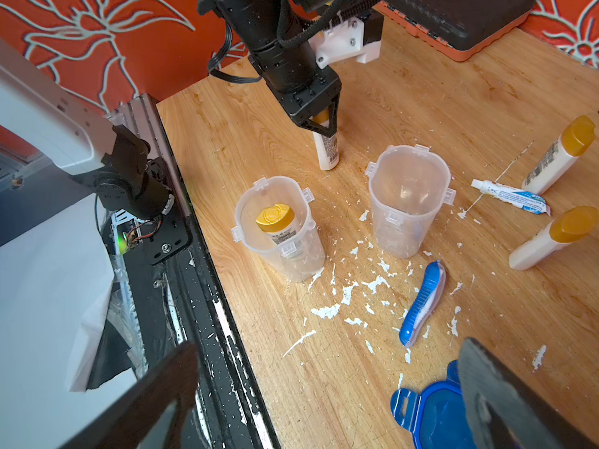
Query: What is the depth gap between the gripper fingertips and the toothpaste tube near (521, 198), along the approach direction only?
A: 46.5 centimeters B: 27.8 centimeters
Result: B
Query: Teleop check — nudging the hand 4.8 centimeters forward, would it still be short of the blue lid near (431, 413)?
A: No B: Yes
Result: B
Query: From the wrist camera view, is the toothbrush near (434, 280) on the gripper's left side?
A: No B: Yes
Result: A
Query: Along the line the hand is pointing, how far ahead of the fingertips does the toothbrush near (434, 280) lie?
A: 20.5 centimeters B: 31.4 centimeters
Result: A
Query: Left/right offset of the blue lid near (431, 413) with respect to the end effector?
A: 10.9 centimeters to the left B: 10.9 centimeters to the right
Result: B
Query: Compared with the jaws, is the toothpaste tube near (521, 198) on the left or the right?
A: left B: right
Result: B
